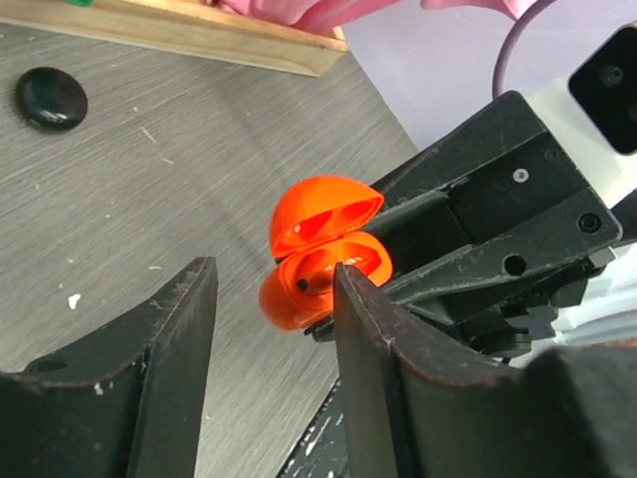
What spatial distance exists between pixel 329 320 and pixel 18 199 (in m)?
0.25

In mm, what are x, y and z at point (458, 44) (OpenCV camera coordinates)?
(184, -258, 674)

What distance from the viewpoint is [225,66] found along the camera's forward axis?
498 mm

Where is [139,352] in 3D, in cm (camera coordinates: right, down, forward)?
(-2.8, 1.8, 7.9)

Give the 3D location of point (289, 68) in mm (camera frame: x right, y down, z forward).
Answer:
(-33, -192, 561)

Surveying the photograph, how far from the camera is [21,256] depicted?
0.998ft

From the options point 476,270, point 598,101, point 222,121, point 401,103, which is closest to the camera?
point 476,270

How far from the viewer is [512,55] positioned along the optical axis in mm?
651

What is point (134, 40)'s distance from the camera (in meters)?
0.42

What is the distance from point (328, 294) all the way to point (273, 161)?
14.00 inches

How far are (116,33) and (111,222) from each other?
0.17 meters

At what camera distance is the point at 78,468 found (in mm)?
56

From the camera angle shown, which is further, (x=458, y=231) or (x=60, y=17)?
(x=60, y=17)

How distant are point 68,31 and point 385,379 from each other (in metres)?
0.41

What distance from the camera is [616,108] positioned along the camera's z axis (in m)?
0.21

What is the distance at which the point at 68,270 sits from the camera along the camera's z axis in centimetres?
32.2

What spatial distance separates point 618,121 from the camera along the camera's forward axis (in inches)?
8.29

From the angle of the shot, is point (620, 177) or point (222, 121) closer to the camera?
point (620, 177)

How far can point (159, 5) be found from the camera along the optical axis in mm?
390

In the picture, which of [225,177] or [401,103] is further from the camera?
[401,103]

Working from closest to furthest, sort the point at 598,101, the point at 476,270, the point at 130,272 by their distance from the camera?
the point at 476,270
the point at 598,101
the point at 130,272

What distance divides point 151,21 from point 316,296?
34.5 cm

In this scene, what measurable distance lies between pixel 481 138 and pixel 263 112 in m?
0.34
